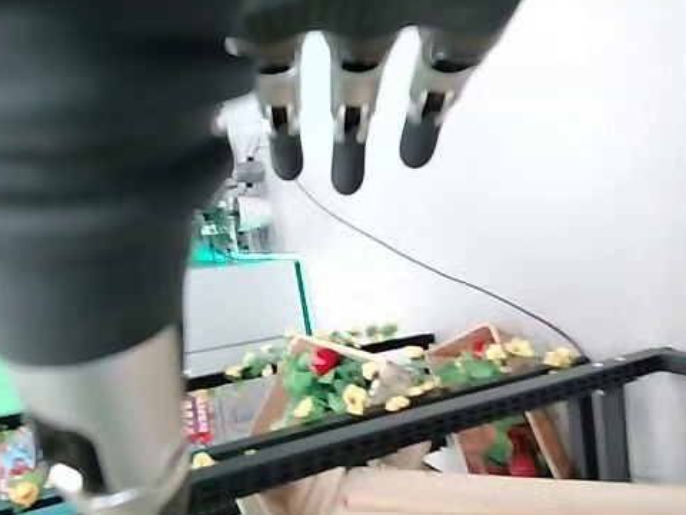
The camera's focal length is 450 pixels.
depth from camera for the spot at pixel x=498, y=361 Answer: 86.0 cm, roughly.
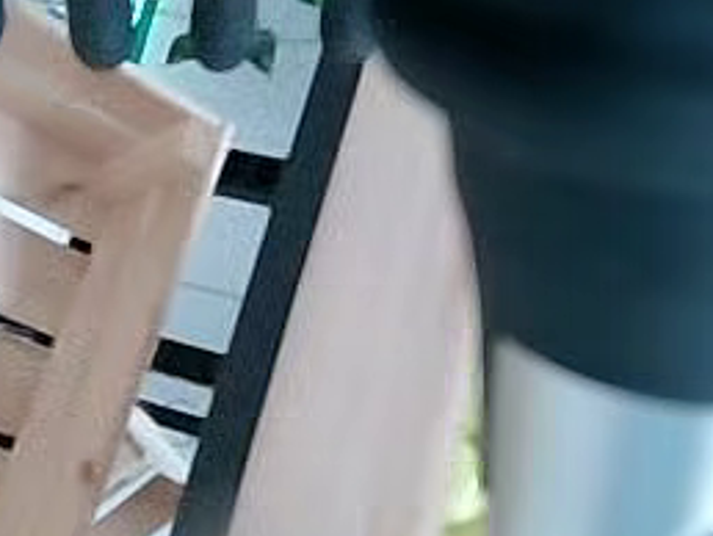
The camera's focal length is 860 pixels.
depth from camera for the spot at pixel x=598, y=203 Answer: 6.5 cm, roughly.
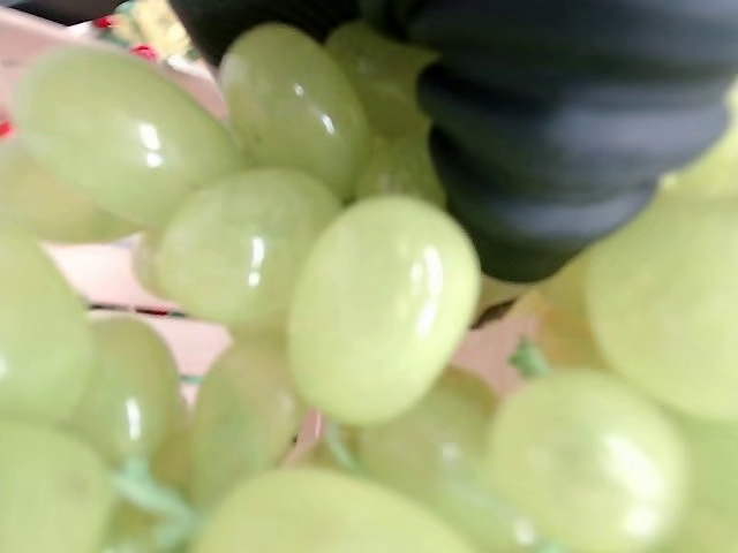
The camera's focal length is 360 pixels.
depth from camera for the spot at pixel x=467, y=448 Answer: 7.0 cm, roughly.
